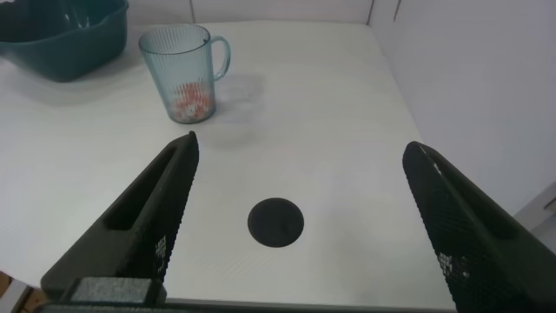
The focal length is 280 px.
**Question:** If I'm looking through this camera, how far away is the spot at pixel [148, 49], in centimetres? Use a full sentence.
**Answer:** The distance between the lens and the spot at pixel [148, 49] is 36.9 centimetres.

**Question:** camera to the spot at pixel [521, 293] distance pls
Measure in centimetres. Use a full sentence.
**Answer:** The z-distance from the camera to the spot at pixel [521, 293] is 6.3 centimetres.

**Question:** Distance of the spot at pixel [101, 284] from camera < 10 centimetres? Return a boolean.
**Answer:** true

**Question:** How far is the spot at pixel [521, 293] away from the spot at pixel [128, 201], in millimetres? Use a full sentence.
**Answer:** From the spot at pixel [521, 293] to the spot at pixel [128, 201] it is 104 millimetres.

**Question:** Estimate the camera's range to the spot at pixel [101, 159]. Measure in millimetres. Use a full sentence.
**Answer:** The estimated depth of the spot at pixel [101, 159] from the camera is 351 millimetres.

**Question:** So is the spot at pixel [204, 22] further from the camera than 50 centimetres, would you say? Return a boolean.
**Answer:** true

